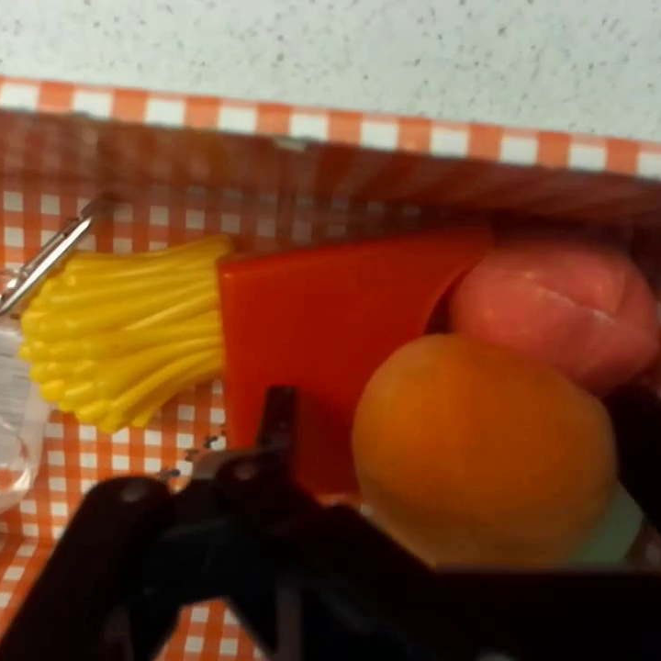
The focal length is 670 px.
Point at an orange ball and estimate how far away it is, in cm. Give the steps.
Position in the image: (484, 449)
Endpoints: (352, 450), (615, 450)
Size in the image = 615 - 352 = 263 px
Actual size ≈ 5.6 cm
Depth = focal length * actual size / size in the image = 670 * 5.6 / 263 = 14.3 cm
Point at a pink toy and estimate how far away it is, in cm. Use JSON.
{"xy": [556, 307], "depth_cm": 15.5}
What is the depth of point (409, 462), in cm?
13.9
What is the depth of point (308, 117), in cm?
10.1
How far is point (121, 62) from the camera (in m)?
0.19
